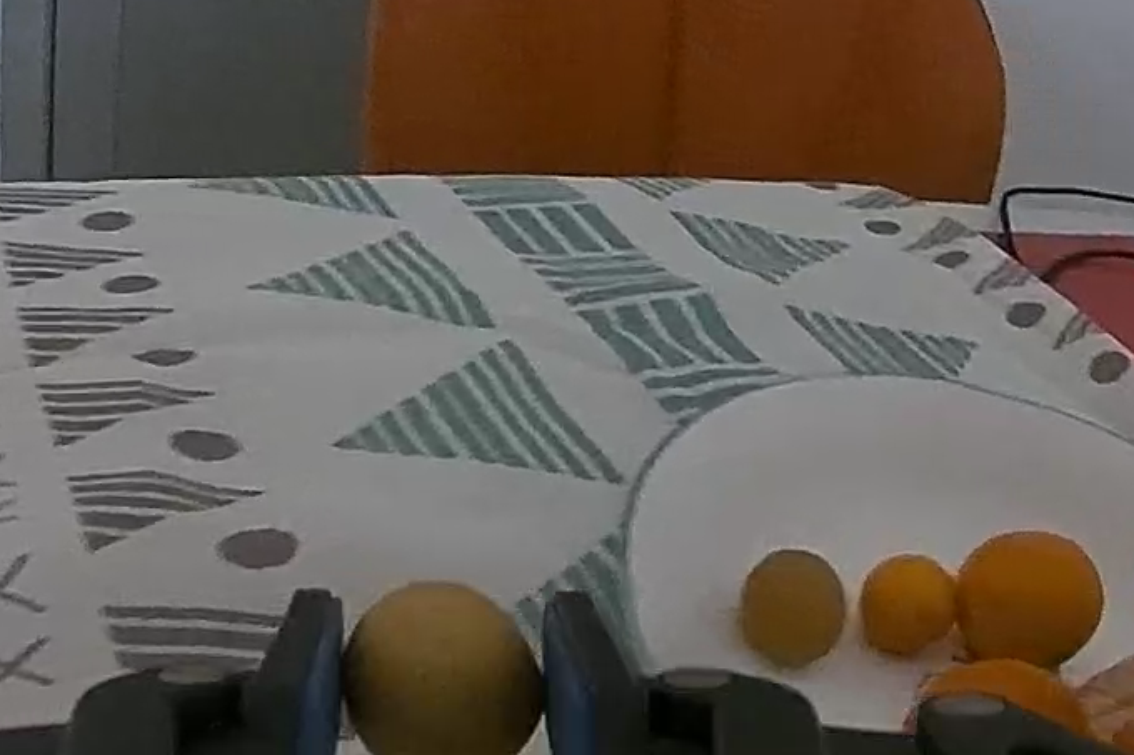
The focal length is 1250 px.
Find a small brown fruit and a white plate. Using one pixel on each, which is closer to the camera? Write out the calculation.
Small brown fruit: at (792, 605), depth ~ 27.7 cm
White plate: at (896, 449), depth ~ 33.2 cm
Comparison: 27.7 < 33.2
Closer: small brown fruit
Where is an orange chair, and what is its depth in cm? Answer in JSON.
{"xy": [682, 2], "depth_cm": 80.6}
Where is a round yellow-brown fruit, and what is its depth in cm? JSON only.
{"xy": [442, 684], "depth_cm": 12.8}
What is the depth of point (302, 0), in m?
1.672
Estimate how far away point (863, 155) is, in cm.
82.6
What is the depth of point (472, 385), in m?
0.374
